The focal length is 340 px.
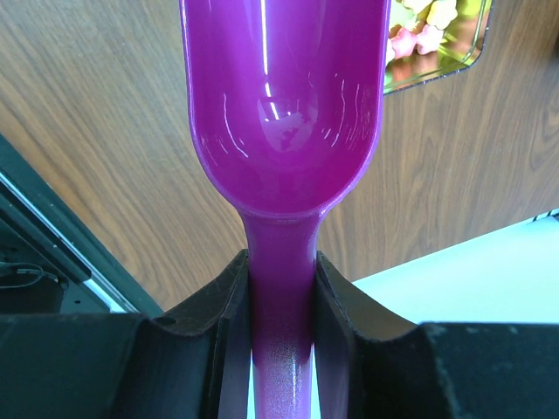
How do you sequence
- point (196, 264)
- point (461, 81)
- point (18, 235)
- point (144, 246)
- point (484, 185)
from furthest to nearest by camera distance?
1. point (484, 185)
2. point (196, 264)
3. point (144, 246)
4. point (461, 81)
5. point (18, 235)

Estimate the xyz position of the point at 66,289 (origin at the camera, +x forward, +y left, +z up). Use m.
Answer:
(0.374, 0.242, -0.082)

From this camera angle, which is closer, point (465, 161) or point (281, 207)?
point (281, 207)

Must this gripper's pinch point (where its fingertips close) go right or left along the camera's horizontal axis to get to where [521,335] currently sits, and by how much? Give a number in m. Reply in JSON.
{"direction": "right", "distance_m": 0.024}

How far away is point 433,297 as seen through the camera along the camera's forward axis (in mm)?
587

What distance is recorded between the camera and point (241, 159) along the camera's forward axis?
11.1cm

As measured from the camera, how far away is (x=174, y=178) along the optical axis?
0.33 meters

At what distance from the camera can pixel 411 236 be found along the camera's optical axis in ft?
1.69

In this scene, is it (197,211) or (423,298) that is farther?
(423,298)

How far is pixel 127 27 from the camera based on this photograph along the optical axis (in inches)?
9.19

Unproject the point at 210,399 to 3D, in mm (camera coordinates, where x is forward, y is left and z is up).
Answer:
(64, 14, -35)

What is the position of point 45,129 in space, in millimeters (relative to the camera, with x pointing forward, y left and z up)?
(264, 187, 66)

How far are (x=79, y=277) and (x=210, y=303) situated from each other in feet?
1.19

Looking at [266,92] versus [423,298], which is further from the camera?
[423,298]

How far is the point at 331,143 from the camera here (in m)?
0.11

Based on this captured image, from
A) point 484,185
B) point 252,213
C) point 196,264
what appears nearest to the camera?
point 252,213

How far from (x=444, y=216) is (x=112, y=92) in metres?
0.45

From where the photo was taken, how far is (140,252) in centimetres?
38.2

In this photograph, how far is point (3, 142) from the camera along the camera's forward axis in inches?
10.40

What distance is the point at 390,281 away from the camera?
61.6 centimetres

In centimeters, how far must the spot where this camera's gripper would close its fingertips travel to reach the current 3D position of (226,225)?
25.1

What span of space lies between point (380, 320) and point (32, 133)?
301 mm

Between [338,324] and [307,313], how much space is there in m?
0.05

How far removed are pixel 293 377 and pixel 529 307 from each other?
0.59m

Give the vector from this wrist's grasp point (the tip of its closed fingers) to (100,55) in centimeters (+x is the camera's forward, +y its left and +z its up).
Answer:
(9.1, 13.0, 13.1)

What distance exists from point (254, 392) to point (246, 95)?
10.5 centimetres

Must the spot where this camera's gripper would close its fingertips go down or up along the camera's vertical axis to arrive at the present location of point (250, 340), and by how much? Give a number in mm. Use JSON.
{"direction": "down", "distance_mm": 23}
